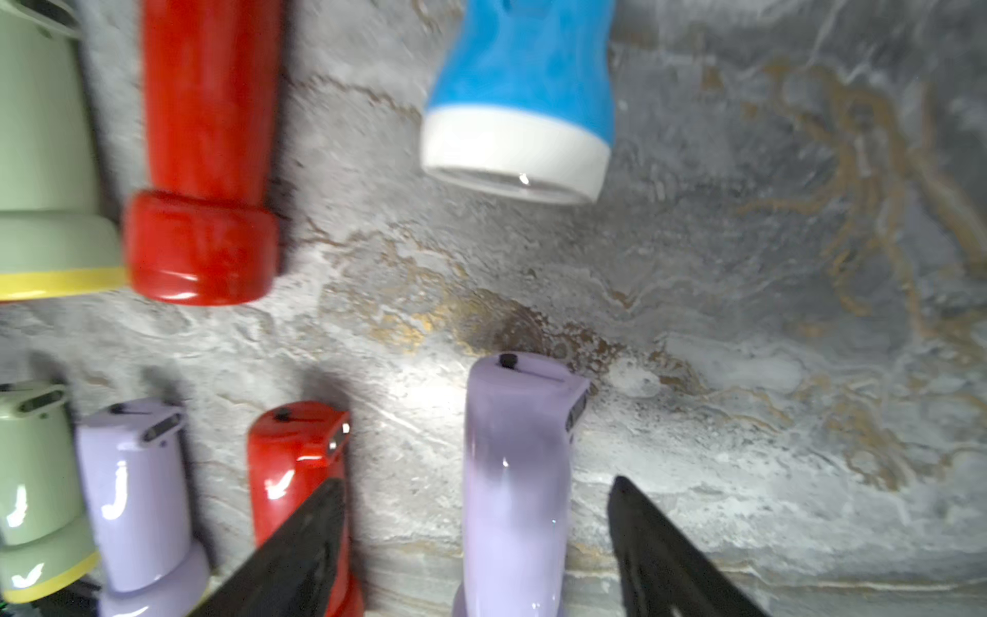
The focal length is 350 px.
Input: From the tips of the fingers, how far forward along the approach axis is the red flashlight near (200, 230)?
Output: 5.6 centimeters.
Input: can u tell if the red flashlight near (200, 230) is left or right of gripper
Output: Left.
